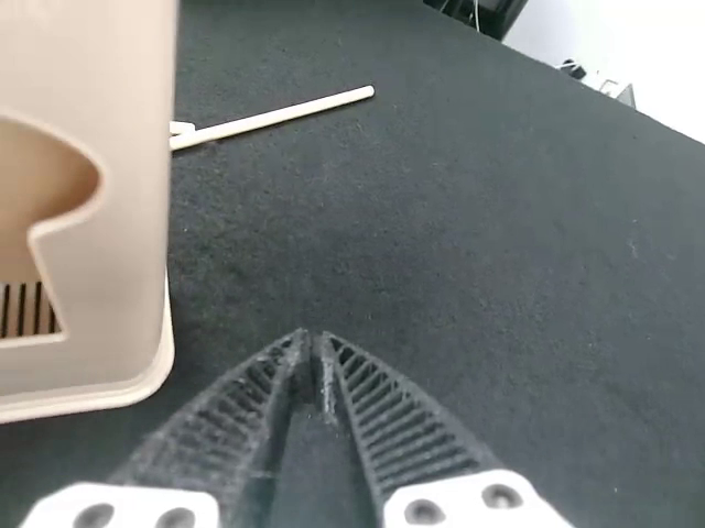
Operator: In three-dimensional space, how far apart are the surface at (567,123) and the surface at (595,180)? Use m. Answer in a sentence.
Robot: The distance of the surface at (567,123) from the surface at (595,180) is about 0.055 m.
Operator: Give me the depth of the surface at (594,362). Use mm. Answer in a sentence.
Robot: The camera sees the surface at (594,362) at a depth of 230 mm.
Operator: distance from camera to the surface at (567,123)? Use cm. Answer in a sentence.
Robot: The surface at (567,123) sits 34.3 cm from the camera.
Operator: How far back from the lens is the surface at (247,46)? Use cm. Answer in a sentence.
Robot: Looking through the camera, the surface at (247,46) is about 29.2 cm away.
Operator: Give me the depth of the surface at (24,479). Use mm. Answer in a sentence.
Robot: Seen from the camera, the surface at (24,479) lies at a depth of 148 mm.
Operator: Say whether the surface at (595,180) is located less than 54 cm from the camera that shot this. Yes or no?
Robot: yes
